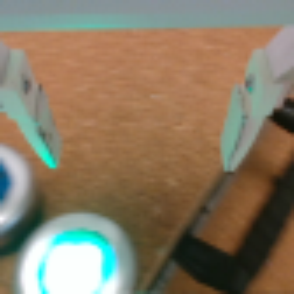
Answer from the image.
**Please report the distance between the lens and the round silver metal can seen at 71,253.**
about 0.208 meters

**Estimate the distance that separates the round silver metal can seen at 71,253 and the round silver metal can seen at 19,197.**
about 0.049 meters

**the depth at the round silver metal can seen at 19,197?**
about 0.226 meters

